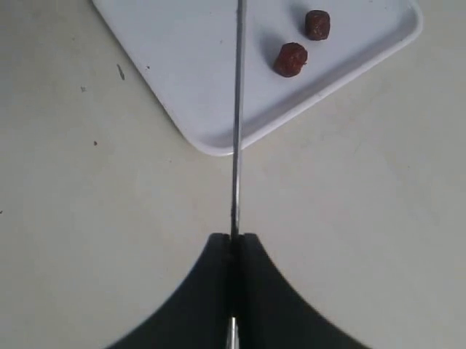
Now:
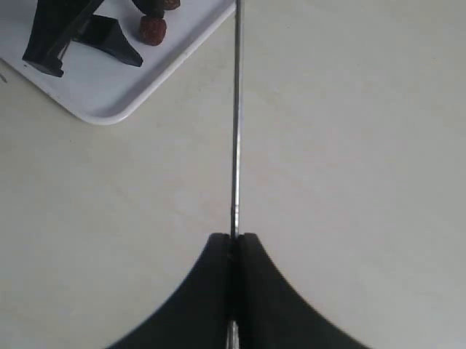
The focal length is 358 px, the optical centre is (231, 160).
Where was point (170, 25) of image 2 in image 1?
[308, 58]
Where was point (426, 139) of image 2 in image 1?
out of view
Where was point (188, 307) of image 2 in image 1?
on the gripper
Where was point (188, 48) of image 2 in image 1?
[323, 91]
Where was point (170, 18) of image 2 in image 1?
[311, 51]
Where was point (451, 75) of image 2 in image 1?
out of view
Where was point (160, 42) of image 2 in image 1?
[295, 74]
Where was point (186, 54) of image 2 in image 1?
[319, 97]
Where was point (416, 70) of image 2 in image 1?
out of view
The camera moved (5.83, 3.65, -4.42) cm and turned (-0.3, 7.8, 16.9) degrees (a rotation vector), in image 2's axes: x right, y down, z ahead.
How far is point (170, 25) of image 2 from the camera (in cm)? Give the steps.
In image 1: (308, 58)
Lens distortion: small
With the camera's turn undone = (308, 58) rotated by (0.3, -7.8, -16.9) degrees = (226, 47)
Shift in x = 226 − 170 = 56 px
Pixels from centre = 226 − 231 = -5 px
Depth = (focal length × move right − pixels from centre × move ahead) / shift = (358 × 5.83 − (-5) × (-4.42)) / 56 = (2087.14 − 22.1) / 56 = 2065.04 / 56 = 36.9 cm
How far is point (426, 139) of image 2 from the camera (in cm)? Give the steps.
In image 1: out of view, so can't triangulate
Depth by eye ≈ 39.1 cm
